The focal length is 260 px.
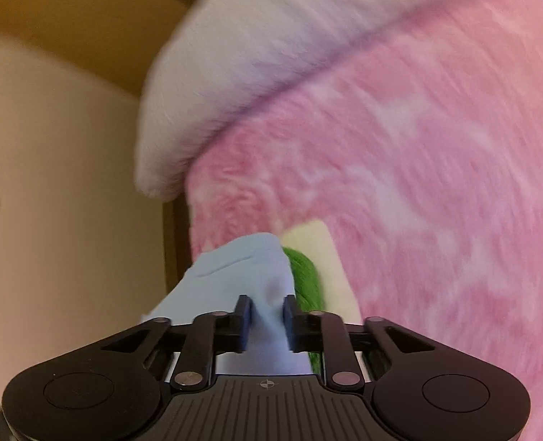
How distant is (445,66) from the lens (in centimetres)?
24.8

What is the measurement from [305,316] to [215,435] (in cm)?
6.6

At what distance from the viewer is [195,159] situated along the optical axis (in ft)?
1.602

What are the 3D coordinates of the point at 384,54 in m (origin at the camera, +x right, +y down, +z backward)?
(0.158, -0.233, -0.298)

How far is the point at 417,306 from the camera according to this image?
21.2 centimetres

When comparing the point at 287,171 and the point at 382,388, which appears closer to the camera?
the point at 382,388

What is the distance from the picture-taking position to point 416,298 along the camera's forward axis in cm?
21.5

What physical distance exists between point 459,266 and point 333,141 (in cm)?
19.7

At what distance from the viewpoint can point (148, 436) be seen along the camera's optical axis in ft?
0.113

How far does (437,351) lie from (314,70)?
0.384 metres

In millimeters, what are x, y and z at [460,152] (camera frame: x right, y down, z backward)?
(197, -74, -224)

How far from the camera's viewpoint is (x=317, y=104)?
0.333m

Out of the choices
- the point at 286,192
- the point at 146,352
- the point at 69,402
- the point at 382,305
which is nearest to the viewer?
the point at 69,402

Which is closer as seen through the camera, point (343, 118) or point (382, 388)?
point (382, 388)

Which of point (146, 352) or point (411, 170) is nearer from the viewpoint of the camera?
point (146, 352)

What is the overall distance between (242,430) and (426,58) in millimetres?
401

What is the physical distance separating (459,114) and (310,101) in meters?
0.197

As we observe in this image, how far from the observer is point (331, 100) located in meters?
0.324

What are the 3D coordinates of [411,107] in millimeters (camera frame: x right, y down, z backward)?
(164, -134, -264)

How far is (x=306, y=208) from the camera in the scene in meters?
0.301

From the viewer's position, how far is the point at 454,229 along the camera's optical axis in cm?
21.2

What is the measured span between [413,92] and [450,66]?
0.076m

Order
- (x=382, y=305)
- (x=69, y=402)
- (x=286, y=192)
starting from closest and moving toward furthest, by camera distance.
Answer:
(x=69, y=402)
(x=382, y=305)
(x=286, y=192)
